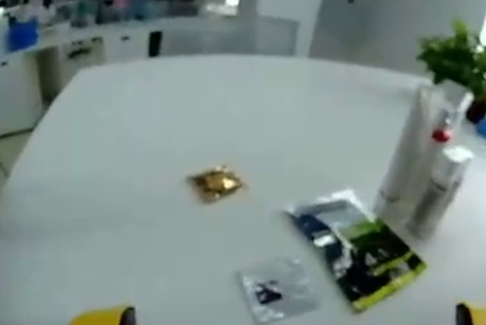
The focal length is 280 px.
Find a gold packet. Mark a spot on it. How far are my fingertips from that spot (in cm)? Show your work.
Where the fingertips would meet: at (280, 297), depth ≈ 12.4 cm
Gold packet: at (215, 183), depth ≈ 36.7 cm
Ahead = object depth - fingertip depth = 36.7 - 12.4 = 24.3 cm
Right of the fingertips ≈ -9.2 cm
Down from the fingertips ≈ -5.7 cm
Straight-line distance = √(ahead² + right² + down²) = √(24.3² + (-9.2)² + (-5.7)²) = 26.6 cm
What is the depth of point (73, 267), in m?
0.22
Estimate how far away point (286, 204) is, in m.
0.36
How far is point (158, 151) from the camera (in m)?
0.41
